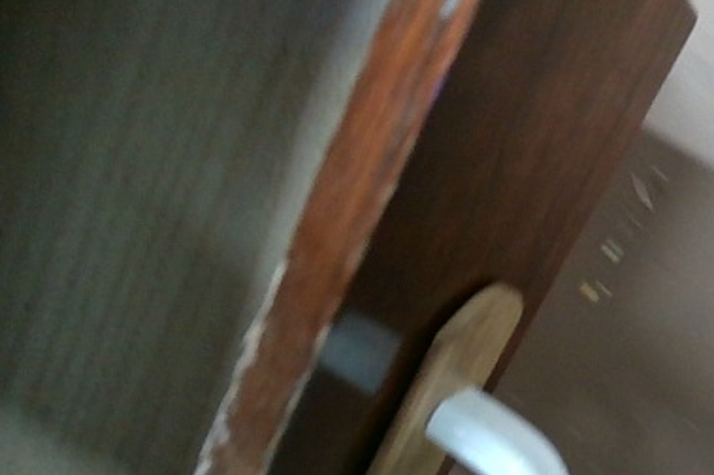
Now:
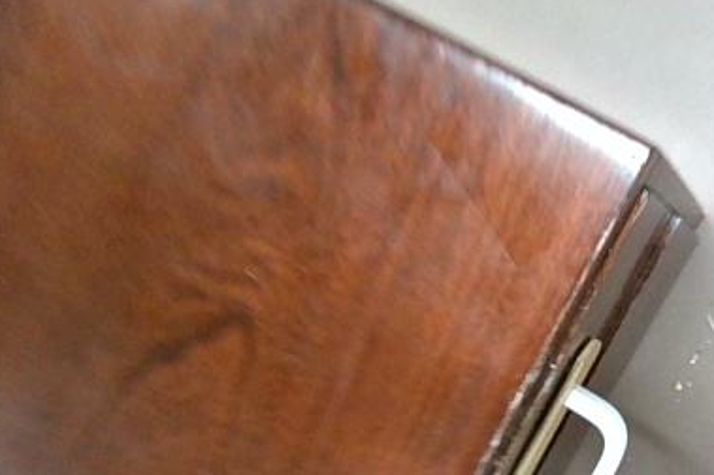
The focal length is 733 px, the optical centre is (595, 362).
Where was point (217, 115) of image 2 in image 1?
out of view
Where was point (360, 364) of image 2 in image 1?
out of view
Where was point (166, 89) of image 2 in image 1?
out of view
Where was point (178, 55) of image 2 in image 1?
out of view
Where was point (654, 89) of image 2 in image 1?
out of view
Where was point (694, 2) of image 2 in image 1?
out of view
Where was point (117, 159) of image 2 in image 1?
out of view
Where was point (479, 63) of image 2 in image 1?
out of view
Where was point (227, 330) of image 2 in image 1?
out of view
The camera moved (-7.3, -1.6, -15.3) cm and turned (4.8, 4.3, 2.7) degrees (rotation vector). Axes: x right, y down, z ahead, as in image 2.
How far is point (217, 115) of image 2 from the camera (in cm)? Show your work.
In image 1: out of view, so can't triangulate
Depth ~ 24.4 cm
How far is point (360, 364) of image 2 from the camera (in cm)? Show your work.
In image 1: out of view, so can't triangulate
Depth ~ 24.3 cm
